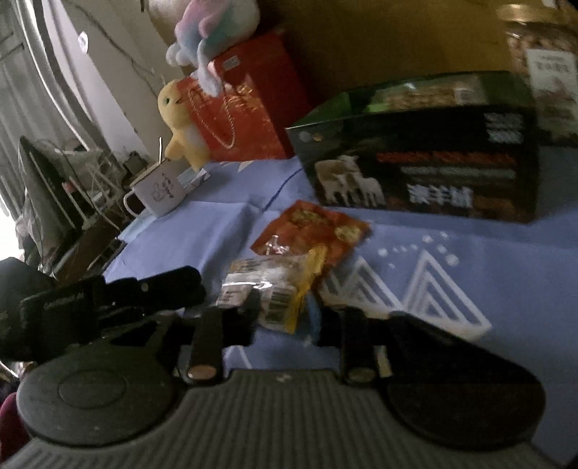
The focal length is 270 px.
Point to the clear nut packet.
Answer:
(278, 289)

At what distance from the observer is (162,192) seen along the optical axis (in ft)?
1.48

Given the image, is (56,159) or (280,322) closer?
(280,322)

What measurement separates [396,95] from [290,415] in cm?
24.3

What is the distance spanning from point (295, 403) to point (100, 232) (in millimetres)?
798

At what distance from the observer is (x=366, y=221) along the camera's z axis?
0.20 m

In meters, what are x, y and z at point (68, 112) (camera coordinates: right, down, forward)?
(-0.913, -0.507, 0.797)

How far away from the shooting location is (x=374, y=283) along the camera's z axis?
163 millimetres

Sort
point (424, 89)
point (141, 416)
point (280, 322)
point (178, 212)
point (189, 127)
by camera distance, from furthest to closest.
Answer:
point (189, 127), point (178, 212), point (424, 89), point (280, 322), point (141, 416)

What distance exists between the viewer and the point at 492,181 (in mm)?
130

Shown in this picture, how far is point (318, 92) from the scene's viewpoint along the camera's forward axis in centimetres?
42.4

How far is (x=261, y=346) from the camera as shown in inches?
6.43

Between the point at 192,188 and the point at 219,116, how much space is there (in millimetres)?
152

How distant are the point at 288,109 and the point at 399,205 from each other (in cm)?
26.9

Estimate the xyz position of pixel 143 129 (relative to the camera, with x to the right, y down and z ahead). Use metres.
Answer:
(-0.398, -0.292, 0.664)

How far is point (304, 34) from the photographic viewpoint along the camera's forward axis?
35.0cm

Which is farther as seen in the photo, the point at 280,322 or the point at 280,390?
the point at 280,322

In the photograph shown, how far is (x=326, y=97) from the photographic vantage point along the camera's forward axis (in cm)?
42.3
